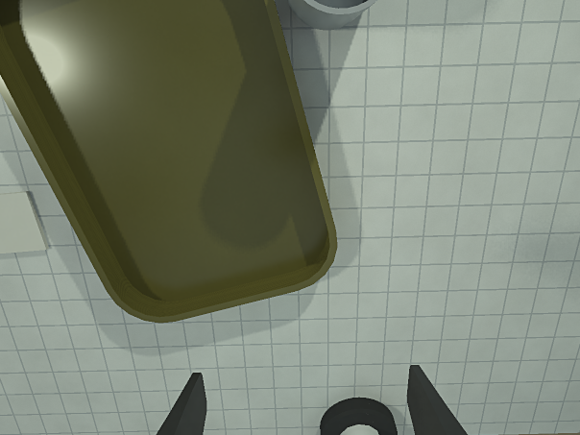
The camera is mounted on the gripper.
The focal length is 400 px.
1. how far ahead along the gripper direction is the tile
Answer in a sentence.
In the gripper's forward direction, the gap from the tips to the tile measures 235 mm.
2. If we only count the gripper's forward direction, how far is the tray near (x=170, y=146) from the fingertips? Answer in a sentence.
The along-axis distance from the fingertips to the tray works out to 237 mm.
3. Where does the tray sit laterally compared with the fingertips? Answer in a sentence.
The horizontal offset in the image from the tool tip to the tray is 114 mm left.
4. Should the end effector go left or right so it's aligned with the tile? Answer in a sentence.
To line up with the tile, the gripper must shift left.
